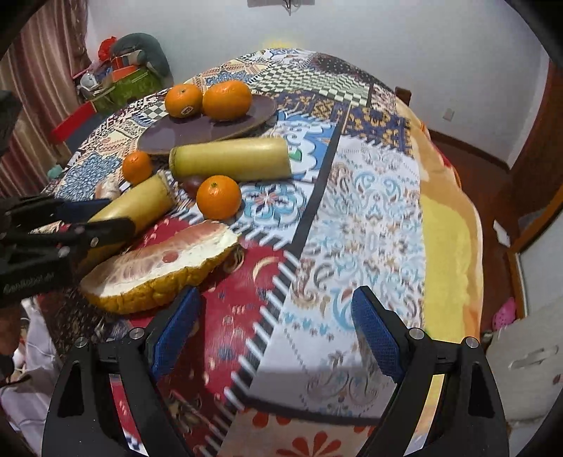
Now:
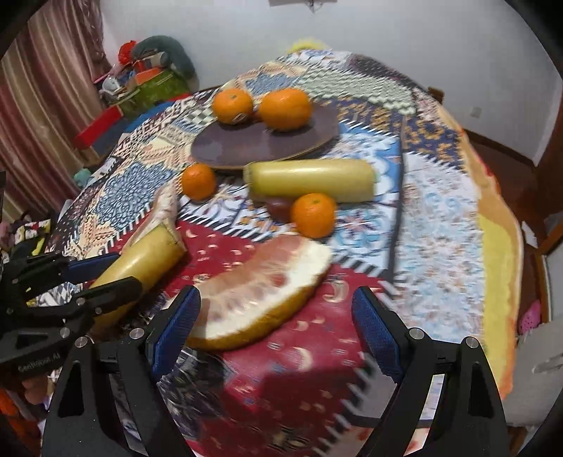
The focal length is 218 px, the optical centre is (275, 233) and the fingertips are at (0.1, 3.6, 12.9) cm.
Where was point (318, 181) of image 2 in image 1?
[232, 159]
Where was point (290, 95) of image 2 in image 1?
[230, 86]
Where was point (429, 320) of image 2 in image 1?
[346, 297]
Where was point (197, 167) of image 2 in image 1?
[135, 153]
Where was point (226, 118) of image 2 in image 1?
[175, 111]
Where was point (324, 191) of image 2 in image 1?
[238, 168]
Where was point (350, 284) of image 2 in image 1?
[249, 255]
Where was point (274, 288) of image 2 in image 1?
[163, 263]
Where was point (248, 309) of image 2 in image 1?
[136, 278]
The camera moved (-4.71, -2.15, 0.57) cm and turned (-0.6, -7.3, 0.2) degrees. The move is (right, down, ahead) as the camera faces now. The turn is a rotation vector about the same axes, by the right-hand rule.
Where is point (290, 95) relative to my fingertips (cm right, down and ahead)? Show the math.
Match in image 1: (230, 86)
Lens distortion: too large to triangulate
Depth by eye: about 22.6 cm
Right of the camera: about 1.8 cm
Down from the camera: about -16.7 cm
Offset = (right, down, depth) - fingertips = (1.8, -16.7, 22.6) - (0.1, 3.6, 12.9) = (1.7, -20.3, 9.7) cm
Would closing now pinch that exact spot? no
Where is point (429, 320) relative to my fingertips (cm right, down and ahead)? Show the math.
Match in image 1: (346, 297)
Lens distortion: too large to triangulate
Depth by eye: about 11.3 cm
Right of the camera: about 10.6 cm
Down from the camera: about 6.0 cm
Offset = (right, down, depth) - fingertips = (10.6, 6.0, 11.3) - (0.1, 3.6, 12.9) = (10.5, 2.4, -1.6) cm
Would closing now pinch that exact spot? no
